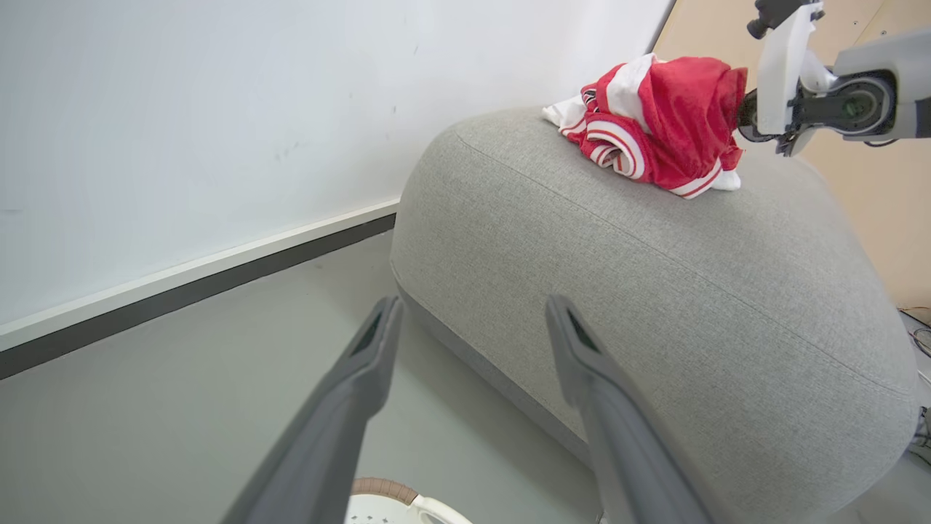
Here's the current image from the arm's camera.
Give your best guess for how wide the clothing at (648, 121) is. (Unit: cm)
12 cm
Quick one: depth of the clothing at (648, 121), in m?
0.32 m
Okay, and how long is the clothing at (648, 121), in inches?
8 in
